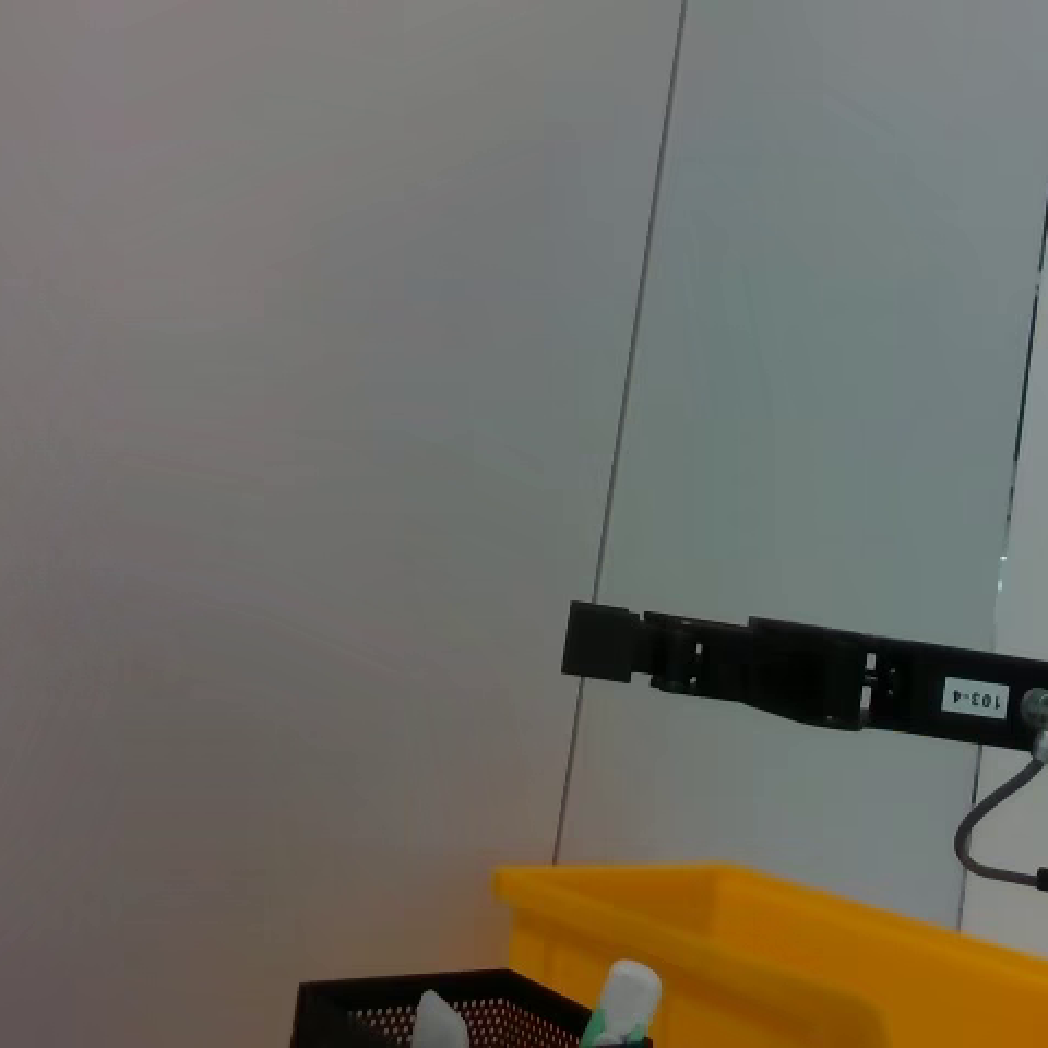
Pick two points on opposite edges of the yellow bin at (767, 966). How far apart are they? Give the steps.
Actual size ≈ 19.9 cm
Edge pixels: (511, 956), (1031, 956)
Size in pixels = 1031 - 511 = 520 px
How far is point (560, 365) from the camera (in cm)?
58.3
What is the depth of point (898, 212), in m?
0.791
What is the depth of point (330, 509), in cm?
49.6
